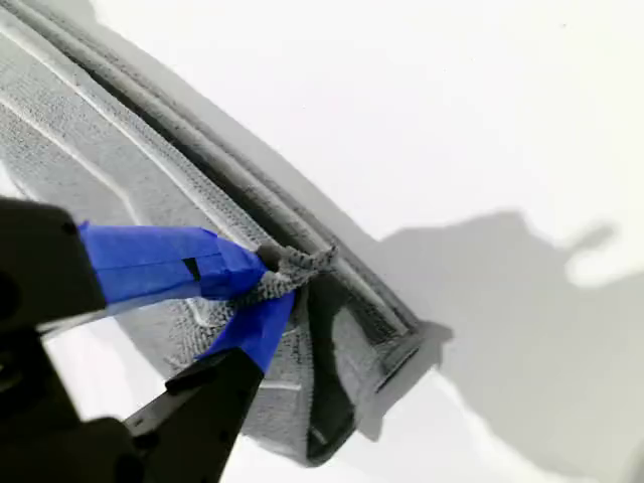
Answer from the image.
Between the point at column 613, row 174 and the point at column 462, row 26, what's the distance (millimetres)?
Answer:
approximately 58 millimetres
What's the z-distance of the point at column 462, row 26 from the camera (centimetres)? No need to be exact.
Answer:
approximately 13 centimetres
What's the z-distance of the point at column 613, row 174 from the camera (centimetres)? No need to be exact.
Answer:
approximately 12 centimetres
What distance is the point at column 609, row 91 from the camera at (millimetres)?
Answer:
approximately 115 millimetres
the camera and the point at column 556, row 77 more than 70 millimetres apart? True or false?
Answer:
true
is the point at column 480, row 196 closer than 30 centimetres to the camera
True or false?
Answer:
true
